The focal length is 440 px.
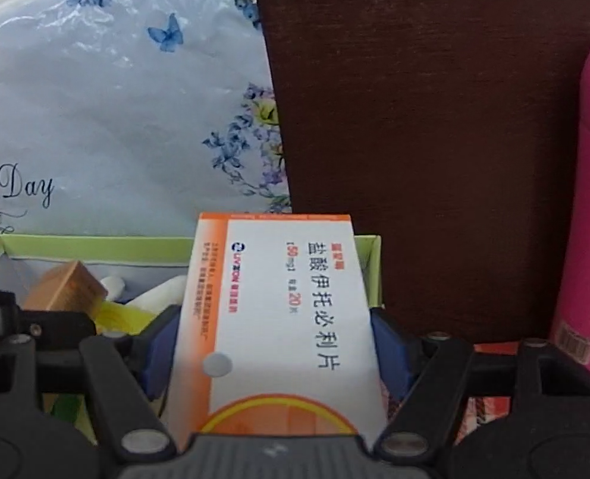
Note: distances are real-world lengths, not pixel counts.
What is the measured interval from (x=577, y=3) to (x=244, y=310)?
21.1 centimetres

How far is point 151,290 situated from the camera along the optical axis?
0.797ft

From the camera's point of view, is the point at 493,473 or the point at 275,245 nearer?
the point at 493,473

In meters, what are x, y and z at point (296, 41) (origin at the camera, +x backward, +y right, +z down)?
(-0.197, 0.001, -0.094)

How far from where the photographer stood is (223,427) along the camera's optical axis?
0.357ft

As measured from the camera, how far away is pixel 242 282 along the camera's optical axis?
0.144 meters

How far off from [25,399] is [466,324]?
0.265 metres

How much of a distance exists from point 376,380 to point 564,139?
6.77 inches

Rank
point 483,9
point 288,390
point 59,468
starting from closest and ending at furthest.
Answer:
1. point 59,468
2. point 288,390
3. point 483,9

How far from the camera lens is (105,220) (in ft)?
0.873

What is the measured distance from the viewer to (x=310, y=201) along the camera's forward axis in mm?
241

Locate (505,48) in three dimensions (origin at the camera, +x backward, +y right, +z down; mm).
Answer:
(-183, 104, -91)

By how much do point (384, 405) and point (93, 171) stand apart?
0.216 m

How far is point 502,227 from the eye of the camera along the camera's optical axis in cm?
23.3

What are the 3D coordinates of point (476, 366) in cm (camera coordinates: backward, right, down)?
(-8.6, 3.8, 2.7)

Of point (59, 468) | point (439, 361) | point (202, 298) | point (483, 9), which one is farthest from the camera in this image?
point (483, 9)

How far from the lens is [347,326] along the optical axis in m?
0.133

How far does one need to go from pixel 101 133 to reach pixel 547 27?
0.818ft

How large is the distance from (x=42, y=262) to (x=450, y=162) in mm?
277

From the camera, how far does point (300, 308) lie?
13.7 cm

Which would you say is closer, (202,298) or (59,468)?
(59,468)

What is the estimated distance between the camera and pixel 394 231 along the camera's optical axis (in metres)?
0.243

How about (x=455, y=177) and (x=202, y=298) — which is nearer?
(x=202, y=298)
